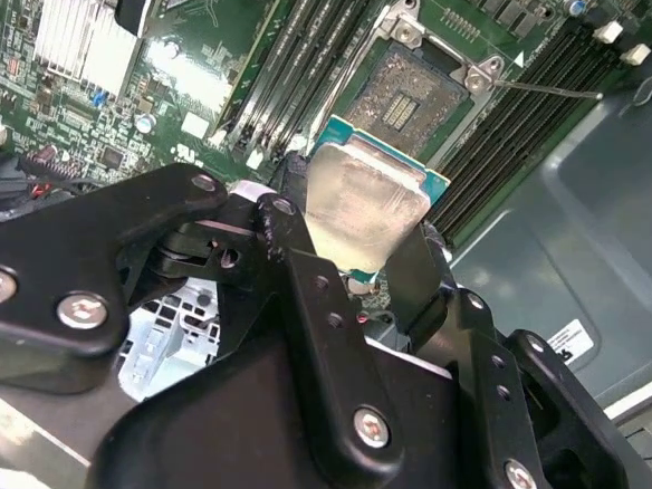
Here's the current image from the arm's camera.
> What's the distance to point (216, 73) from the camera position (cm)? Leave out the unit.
23.5
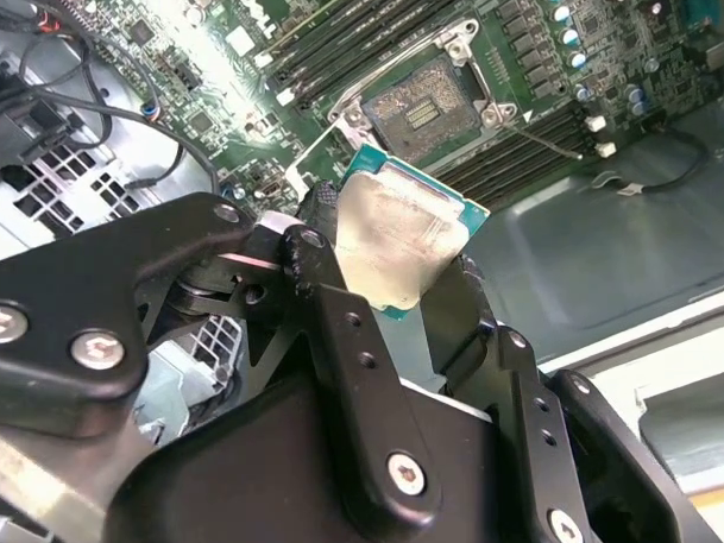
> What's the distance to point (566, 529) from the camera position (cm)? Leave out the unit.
6.7
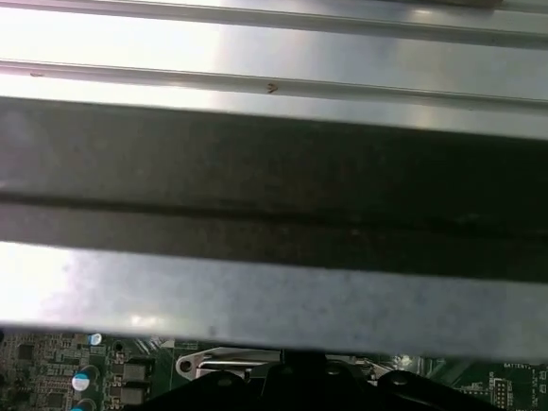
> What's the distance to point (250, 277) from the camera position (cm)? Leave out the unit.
16.5
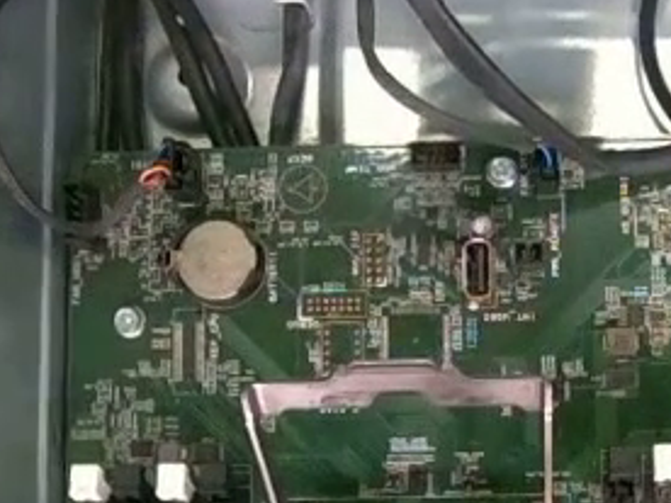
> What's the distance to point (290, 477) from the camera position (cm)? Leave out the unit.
23.8
